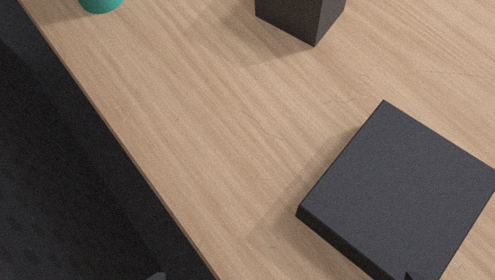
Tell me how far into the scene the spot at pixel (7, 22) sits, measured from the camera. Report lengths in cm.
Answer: 129.5 cm
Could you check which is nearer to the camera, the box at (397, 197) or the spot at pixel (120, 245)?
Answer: the box at (397, 197)
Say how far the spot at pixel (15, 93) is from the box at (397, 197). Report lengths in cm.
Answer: 89.9 cm
